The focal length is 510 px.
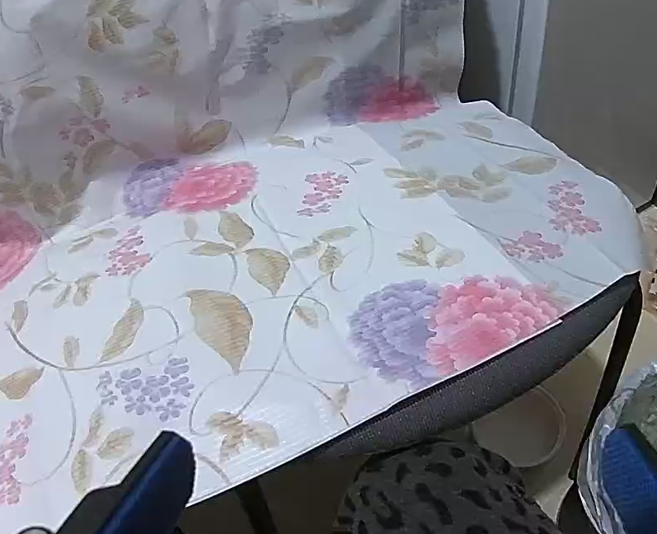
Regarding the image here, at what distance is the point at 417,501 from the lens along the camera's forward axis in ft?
0.994

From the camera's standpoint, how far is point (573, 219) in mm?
399

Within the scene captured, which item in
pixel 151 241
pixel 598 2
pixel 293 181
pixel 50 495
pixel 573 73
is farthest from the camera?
pixel 573 73

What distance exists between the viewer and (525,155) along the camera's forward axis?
477mm

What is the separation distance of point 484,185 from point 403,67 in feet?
0.705

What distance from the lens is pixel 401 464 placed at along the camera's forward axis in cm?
32.3

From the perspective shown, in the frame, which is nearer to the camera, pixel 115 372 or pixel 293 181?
pixel 115 372

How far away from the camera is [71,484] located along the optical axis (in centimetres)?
28.6

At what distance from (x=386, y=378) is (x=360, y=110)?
37.6 cm

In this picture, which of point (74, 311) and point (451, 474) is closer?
point (451, 474)

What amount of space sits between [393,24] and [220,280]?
356mm

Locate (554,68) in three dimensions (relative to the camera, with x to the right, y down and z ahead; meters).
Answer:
(0.316, -0.293, 0.643)

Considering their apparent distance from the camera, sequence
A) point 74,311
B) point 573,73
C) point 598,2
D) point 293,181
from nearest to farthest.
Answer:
point 74,311, point 293,181, point 598,2, point 573,73

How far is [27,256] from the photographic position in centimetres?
48.4

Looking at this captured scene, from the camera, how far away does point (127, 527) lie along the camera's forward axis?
78mm

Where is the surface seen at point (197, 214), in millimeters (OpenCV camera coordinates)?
(-125, -50, 472)

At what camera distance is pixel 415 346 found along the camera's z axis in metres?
0.338

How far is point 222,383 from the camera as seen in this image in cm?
33.0

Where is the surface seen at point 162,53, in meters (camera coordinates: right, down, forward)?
(-0.173, -0.216, 0.466)

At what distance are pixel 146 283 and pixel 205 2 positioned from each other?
0.934 ft

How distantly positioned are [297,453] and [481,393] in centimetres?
13.0

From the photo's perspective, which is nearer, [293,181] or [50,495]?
[50,495]

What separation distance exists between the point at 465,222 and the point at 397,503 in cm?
23.5
